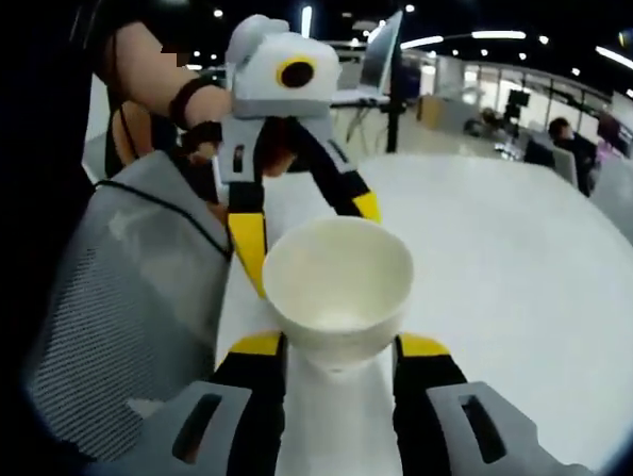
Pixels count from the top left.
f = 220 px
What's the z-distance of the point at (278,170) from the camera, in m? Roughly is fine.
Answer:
About 0.21 meters.
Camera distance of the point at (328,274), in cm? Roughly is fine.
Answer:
Close to 13 centimeters.
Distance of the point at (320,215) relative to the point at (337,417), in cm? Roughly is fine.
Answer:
Estimated: 27 centimeters.
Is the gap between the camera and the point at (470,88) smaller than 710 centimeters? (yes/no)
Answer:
yes
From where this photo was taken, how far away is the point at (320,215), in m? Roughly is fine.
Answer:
0.33 meters from the camera.
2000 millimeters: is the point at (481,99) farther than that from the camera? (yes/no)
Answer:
yes
